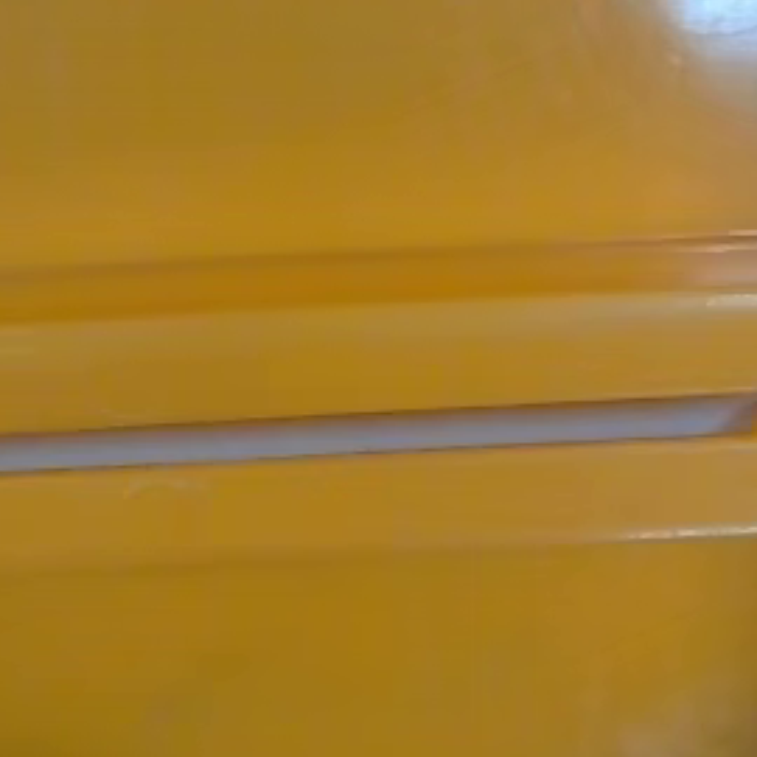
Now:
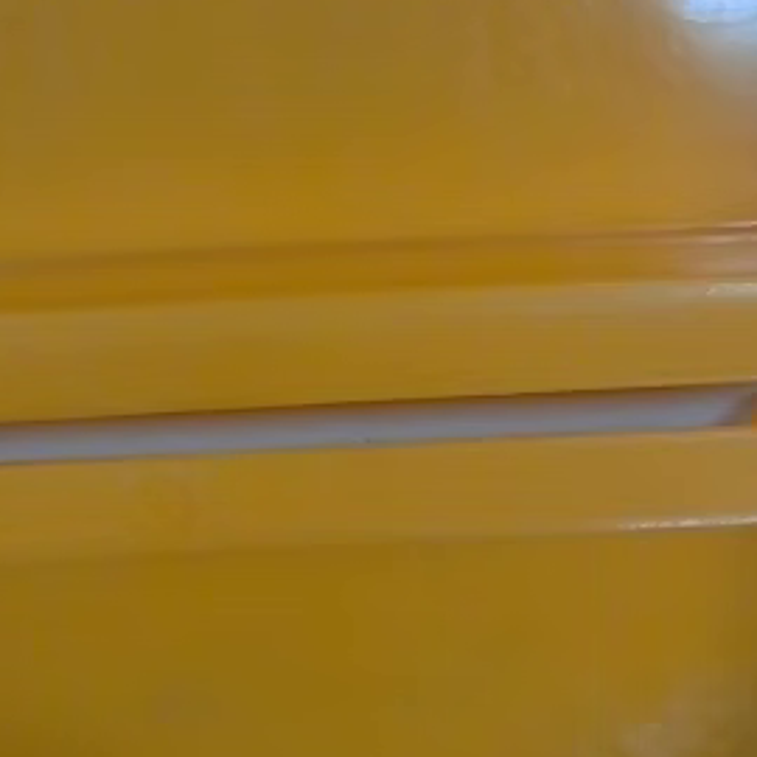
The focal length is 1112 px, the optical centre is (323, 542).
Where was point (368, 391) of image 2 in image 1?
[369, 402]
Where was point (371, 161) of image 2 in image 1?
[371, 170]
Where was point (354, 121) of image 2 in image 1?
[355, 131]
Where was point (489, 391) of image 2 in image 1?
[489, 402]
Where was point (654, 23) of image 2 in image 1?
[654, 33]
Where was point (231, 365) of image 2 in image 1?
[232, 377]
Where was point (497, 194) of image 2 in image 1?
[497, 204]
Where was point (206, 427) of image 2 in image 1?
[207, 438]
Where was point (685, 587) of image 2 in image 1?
[685, 594]
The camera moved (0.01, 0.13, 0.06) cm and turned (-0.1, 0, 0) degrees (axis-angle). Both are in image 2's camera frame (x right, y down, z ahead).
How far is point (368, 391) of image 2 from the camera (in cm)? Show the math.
Match in image 1: (369, 402)
Lens distortion: small
Without the rotation = (369, 402) rotated by (0.1, 0, 0) degrees = (369, 400)
Shift in y = 400 - 391 = 9 px, too small to triangulate
Depth by eye ≈ 15.4 cm
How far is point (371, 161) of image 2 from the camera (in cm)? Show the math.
Match in image 1: (371, 170)
Lens distortion: small
Without the rotation = (371, 170) rotated by (0.1, 0, 0) degrees = (371, 168)
Shift in y = 168 - 161 = 7 px, too small to triangulate
Depth by eye ≈ 20.4 cm
